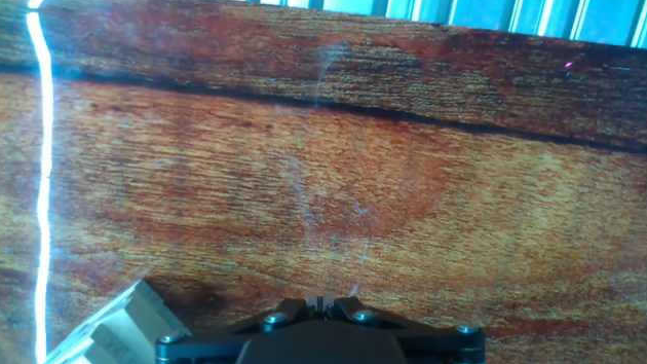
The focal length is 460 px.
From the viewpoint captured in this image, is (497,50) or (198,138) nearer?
(497,50)

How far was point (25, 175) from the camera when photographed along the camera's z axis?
33.7cm

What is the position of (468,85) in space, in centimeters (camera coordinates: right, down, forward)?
(9.5, -6.3, 30.1)

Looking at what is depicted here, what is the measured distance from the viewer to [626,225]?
321mm

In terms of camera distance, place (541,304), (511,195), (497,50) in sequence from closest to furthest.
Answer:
(497,50) → (511,195) → (541,304)

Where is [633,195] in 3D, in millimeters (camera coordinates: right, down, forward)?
(211, 9, 315)

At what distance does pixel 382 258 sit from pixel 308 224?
60mm

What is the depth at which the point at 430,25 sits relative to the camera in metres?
0.29

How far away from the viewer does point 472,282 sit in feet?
1.11

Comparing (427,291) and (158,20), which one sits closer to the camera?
(158,20)

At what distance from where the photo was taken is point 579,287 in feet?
1.11

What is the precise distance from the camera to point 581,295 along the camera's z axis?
34.0cm

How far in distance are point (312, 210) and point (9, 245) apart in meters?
0.23

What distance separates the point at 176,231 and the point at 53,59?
0.14 m

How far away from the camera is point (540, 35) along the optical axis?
290 millimetres

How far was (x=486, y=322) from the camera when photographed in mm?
348

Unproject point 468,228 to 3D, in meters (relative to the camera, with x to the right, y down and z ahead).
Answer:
(0.103, 0.033, 0.329)

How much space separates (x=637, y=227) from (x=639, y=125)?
7.2 cm

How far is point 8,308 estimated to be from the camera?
1.213 ft

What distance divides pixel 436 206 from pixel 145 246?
21.5cm

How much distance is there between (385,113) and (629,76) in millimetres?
155

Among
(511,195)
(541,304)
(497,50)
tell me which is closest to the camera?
(497,50)

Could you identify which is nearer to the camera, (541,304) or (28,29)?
(28,29)
